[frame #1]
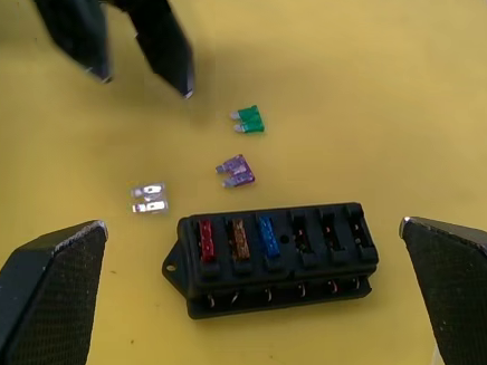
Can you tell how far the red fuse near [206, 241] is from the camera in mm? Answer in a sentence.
From the viewpoint of this photo, the red fuse near [206, 241] is 196 millimetres away.
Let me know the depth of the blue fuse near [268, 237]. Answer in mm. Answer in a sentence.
The distance between the camera and the blue fuse near [268, 237] comes out to 202 millimetres.
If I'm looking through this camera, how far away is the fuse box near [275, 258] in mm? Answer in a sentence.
Along the camera's viewing axis, the fuse box near [275, 258] is 199 millimetres out.
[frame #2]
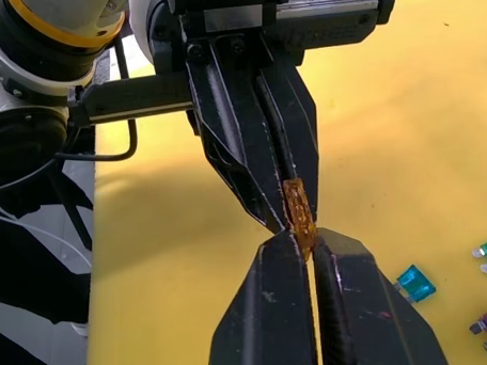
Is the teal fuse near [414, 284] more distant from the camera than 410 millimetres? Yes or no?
No.
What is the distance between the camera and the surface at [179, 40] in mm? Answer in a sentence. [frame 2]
The surface at [179, 40] lies at roughly 143 millimetres from the camera.
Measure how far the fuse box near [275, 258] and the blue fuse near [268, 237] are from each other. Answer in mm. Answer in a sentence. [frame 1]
The real-world distance between the fuse box near [275, 258] and the blue fuse near [268, 237] is approximately 10 millimetres.
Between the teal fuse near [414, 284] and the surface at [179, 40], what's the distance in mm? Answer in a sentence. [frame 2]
The distance from the teal fuse near [414, 284] to the surface at [179, 40] is 163 millimetres.
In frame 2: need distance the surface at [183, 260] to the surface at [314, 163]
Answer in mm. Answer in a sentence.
The estimated distance from the surface at [314, 163] to the surface at [183, 260] is 203 millimetres.
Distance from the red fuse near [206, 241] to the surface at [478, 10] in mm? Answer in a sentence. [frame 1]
A straight line from the surface at [478, 10] to the red fuse near [206, 241] would be 347 millimetres long.
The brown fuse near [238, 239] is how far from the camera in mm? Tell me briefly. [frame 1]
The brown fuse near [238, 239] sits 200 millimetres from the camera.
